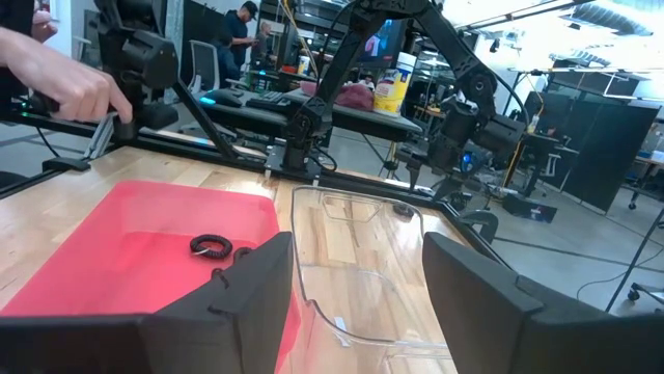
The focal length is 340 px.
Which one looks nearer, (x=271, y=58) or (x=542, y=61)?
(x=271, y=58)

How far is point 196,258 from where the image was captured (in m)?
0.402

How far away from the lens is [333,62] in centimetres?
67.2

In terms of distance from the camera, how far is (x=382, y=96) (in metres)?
1.161

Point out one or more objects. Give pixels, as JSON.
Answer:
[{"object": "clear plastic container", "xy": [363, 271]}]

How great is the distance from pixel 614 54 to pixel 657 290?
10.675 feet

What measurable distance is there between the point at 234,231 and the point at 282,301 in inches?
15.31

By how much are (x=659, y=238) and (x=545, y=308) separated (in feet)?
18.365

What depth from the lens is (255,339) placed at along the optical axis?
6.7cm

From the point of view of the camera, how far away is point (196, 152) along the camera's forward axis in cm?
73.5

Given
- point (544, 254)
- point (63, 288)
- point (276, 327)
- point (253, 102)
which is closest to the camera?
point (276, 327)

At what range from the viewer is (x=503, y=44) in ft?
15.655

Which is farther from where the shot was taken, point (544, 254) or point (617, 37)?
point (617, 37)

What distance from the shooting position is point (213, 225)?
448mm

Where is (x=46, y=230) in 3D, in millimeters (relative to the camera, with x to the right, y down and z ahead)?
(-329, 47, 388)

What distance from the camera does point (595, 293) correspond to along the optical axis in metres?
2.545

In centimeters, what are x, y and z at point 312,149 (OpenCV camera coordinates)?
(-3.8, -10.1, 83.2)

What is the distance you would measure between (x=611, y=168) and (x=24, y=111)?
18.963ft
